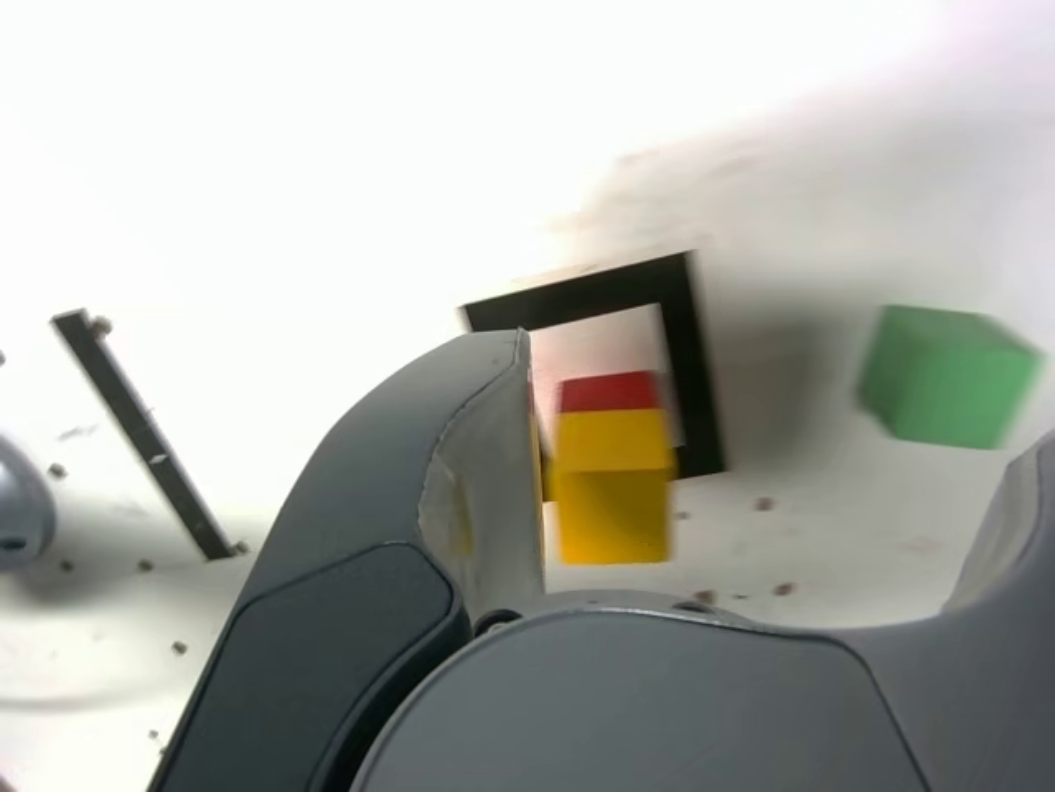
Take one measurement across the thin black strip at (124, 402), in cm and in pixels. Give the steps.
Real span ≈ 14.7 cm
Edge pixels: (67, 314), (224, 556)
Apparent span = √((224 − 67)² + (556 − 314)²) = 288 px
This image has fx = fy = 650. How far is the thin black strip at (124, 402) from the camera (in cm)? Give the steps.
Depth = focal length × real span ÷ apparent span = 650 × 14.7 ÷ 288 = 33.2 cm
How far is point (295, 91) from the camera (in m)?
0.240
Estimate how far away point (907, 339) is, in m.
0.236
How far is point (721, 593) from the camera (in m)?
0.331
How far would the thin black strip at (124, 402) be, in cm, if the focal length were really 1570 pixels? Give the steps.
Depth = focal length × real span ÷ apparent span = 1570 × 14.7 ÷ 288 = 80.1 cm
